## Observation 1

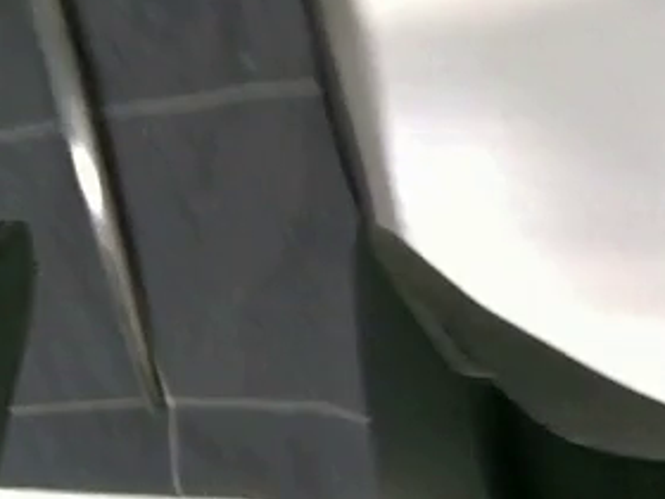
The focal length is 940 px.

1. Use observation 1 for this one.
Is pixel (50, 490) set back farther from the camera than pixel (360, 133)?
Yes
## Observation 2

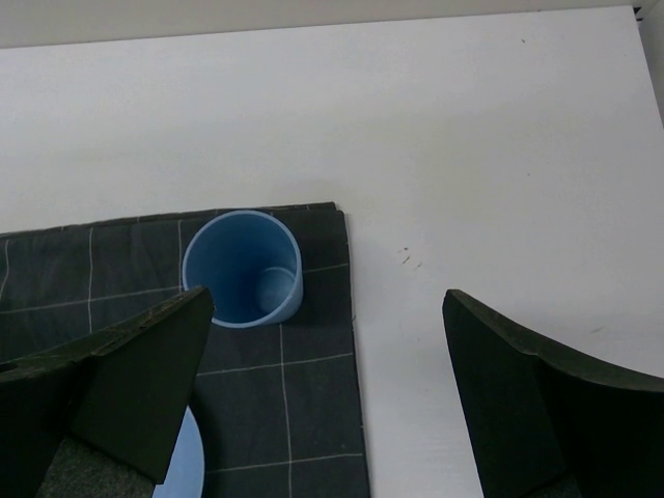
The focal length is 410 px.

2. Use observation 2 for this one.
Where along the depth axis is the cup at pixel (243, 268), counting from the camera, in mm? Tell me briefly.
Around 395 mm.
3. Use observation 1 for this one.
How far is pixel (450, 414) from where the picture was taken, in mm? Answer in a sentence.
The camera is 89 mm from pixel (450, 414).
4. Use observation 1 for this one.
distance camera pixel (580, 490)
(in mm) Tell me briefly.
Somewhere near 58 mm.
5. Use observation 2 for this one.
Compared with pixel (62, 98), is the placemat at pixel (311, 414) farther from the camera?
No
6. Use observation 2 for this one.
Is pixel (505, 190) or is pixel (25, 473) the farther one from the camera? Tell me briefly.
Pixel (505, 190).
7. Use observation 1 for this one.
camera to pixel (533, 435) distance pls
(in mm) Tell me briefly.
Close to 72 mm.
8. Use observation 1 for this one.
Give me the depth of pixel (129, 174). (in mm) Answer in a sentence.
The depth is 238 mm.
